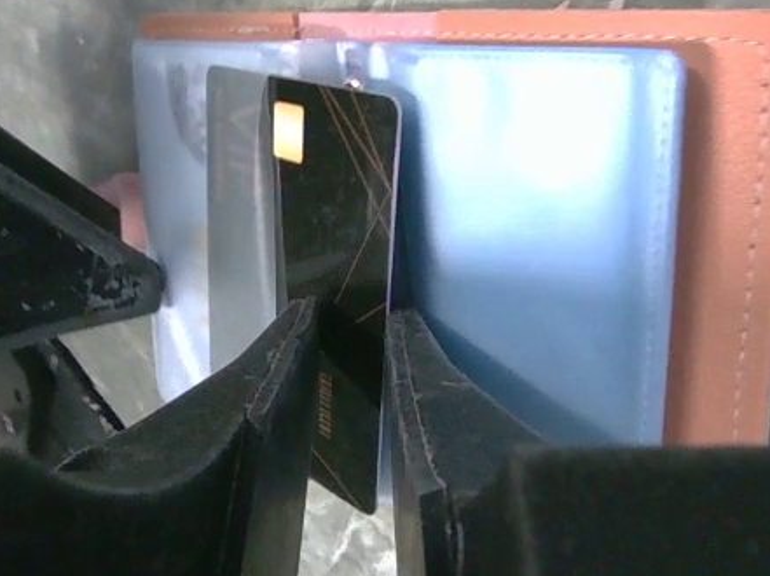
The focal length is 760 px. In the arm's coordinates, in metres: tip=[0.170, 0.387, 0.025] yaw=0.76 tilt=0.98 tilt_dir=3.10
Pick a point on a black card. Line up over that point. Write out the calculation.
Black card: at (334, 184)
Where the gripper would land: (351, 318)
Gap right in the image ≈ -0.001 m
Gap up in the image ≈ 0.027 m
Image right, in the arm's axes = (cos(yaw), sin(yaw)) = (cos(0.76), sin(0.76)) = (0.725, 0.689)
Image up, in the arm's axes = (-sin(yaw), cos(yaw)) = (-0.689, 0.725)
Move = gap right * image right + gap up * image up = -0.001 * (0.725, 0.689) + 0.027 * (-0.689, 0.725) = (-0.019, 0.019) m
New position = tip + move = (0.170, 0.387) + (-0.019, 0.019) = (0.151, 0.406) m
Length of the move = sqrt((-0.019)^2 + 0.019^2) = 0.027 m
Already lined up (within 0.02 m)? 0.027 >= 0.02, so no
